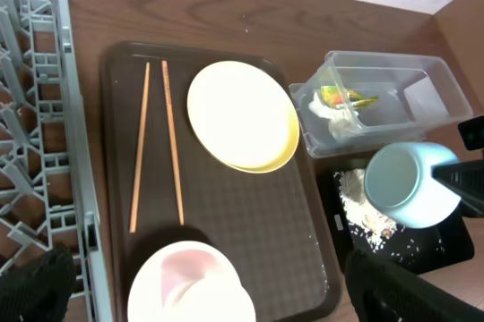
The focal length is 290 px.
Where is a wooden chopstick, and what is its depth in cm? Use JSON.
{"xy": [145, 90], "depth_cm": 40.8}
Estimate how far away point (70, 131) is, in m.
0.285
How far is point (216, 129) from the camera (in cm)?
42.5
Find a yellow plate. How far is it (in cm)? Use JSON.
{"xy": [243, 116], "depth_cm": 45.2}
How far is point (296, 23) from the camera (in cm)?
59.8
